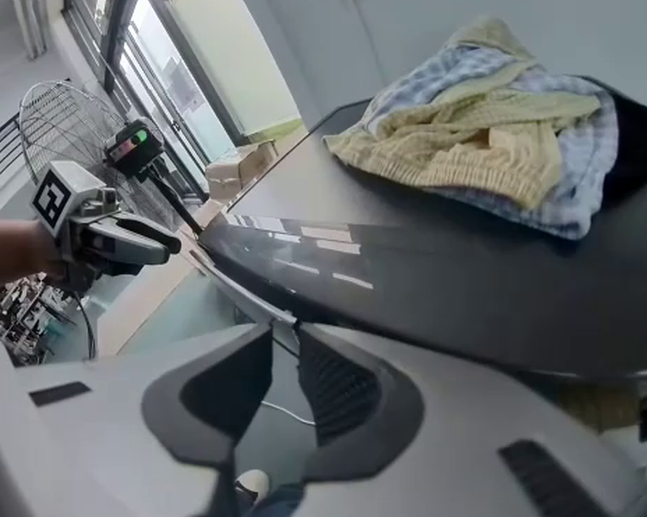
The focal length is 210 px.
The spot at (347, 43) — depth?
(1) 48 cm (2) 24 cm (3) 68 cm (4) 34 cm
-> 1
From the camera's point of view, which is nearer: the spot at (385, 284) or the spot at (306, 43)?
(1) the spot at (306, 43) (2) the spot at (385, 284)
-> 2
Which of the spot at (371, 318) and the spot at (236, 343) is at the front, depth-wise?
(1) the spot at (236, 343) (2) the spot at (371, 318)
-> 1
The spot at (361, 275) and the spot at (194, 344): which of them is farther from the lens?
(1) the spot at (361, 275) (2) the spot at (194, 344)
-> 1
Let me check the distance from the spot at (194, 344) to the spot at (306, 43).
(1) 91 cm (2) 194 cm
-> 1
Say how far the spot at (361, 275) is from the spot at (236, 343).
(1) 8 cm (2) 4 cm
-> 1
